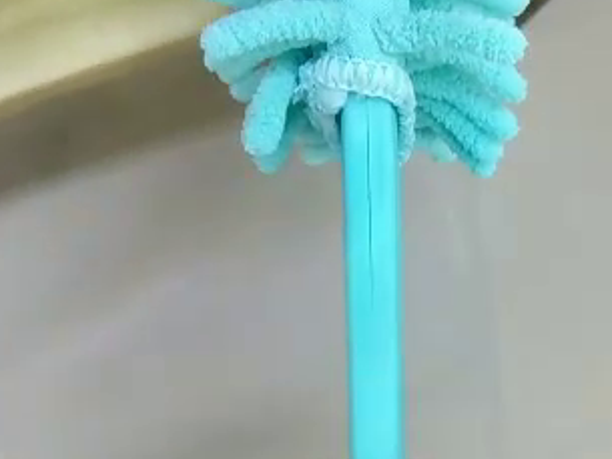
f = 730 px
How far does the camera sit from the spot at (21, 413)? -> approximately 37 centimetres
Distance from the spot at (183, 401) to the spot at (21, 413)? -> approximately 9 centimetres
How much distance separates the camera from the spot at (183, 401)? -> approximately 38 centimetres
what depth is the spot at (586, 319) at -> approximately 42 centimetres
Not the pixel distance, the real one: how far is the spot at (586, 319) from the spot at (502, 199)? -> approximately 9 centimetres
